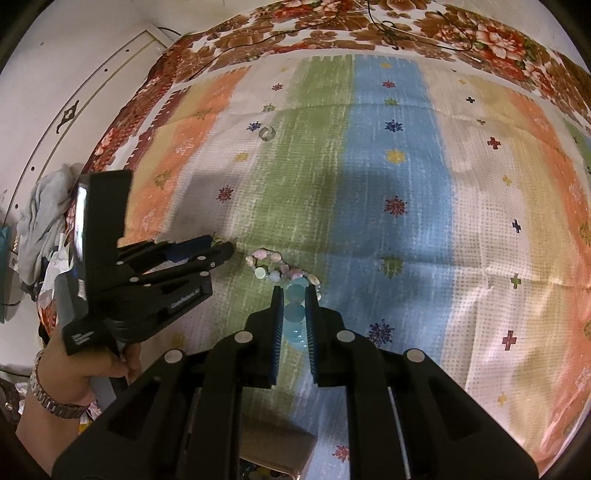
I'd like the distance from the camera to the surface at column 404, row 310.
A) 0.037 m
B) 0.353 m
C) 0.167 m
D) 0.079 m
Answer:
C
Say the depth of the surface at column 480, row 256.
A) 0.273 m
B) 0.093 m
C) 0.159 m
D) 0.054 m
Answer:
C
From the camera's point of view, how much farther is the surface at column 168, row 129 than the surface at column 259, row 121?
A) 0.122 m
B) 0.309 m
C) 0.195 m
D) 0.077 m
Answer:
D
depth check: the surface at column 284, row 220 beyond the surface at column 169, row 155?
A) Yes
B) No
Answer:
B
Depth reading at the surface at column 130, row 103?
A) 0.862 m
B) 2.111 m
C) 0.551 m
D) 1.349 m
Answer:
C
